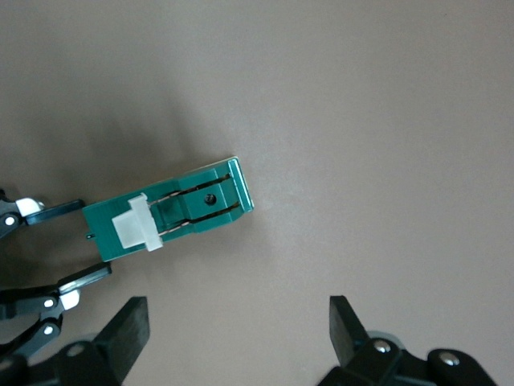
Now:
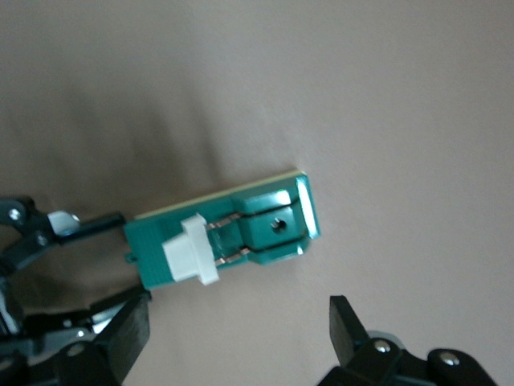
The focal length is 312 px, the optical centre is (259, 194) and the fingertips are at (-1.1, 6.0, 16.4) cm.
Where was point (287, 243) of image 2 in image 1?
[218, 214]
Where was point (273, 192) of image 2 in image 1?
[204, 171]
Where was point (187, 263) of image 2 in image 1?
[134, 234]
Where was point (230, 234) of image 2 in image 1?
[173, 210]
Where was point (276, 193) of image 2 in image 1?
[207, 172]
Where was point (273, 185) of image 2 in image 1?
[208, 167]
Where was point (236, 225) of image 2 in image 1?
[177, 202]
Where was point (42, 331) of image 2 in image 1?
[15, 299]
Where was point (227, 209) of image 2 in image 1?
[169, 189]
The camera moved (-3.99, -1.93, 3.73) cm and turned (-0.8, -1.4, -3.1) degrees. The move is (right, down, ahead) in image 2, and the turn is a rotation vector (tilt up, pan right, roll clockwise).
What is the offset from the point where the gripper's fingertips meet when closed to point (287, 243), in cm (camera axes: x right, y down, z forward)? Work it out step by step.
Same point in image 1: (218, 214)
Lens distortion: small
With the camera's turn undone = (218, 214) rotated by (0.8, 1.4, 3.1) degrees = (225, 208)
Parallax in x = 225 - 287 = -62 px
Pixels from centre = 225 - 259 = -34 px
Depth = (focal length * move right - pixels from centre * move ahead) / parallax = (312 * (-3.99) - (-34) * 3.73) / (-62) = (-1244.88 - (-126.82)) / (-62) = -1118.06 / (-62) = 18.0 cm
Right of the camera = (x - centre x) * depth / focal length = (287 - 259) * 18.0 / 312 = 1.6 cm
Down from the camera = (y - centre y) * depth / focal length = (243 - 194) * 18.0 / 312 = 2.8 cm
Offset = (right, down, depth) - fingertips = (1.6, 2.8, 18.0) - (-1.1, 6.0, 16.4) = (2.7, -3.2, 1.6) cm
Between the fingers? no
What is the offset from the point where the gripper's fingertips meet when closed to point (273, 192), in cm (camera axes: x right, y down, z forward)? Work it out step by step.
Same point in image 1: (204, 171)
Lens distortion: small
With the camera's turn undone = (204, 171) rotated by (0.8, 1.4, 3.1) degrees = (213, 164)
Parallax in x = 213 - 273 = -60 px
Pixels from centre = 213 - 259 = -46 px
Depth = (focal length * move right - pixels from centre * move ahead) / parallax = (312 * (-3.99) - (-46) * 3.73) / (-60) = (-1244.88 - (-171.58)) / (-60) = -1073.3 / (-60) = 17.9 cm
Right of the camera = (x - centre x) * depth / focal length = (273 - 259) * 17.9 / 312 = 0.8 cm
Down from the camera = (y - centre y) * depth / focal length = (192 - 194) * 17.9 / 312 = -0.1 cm
Offset = (right, down, depth) - fingertips = (0.8, -0.1, 17.9) - (-1.1, 6.0, 16.4) = (1.9, -6.1, 1.5) cm
Between the fingers? no
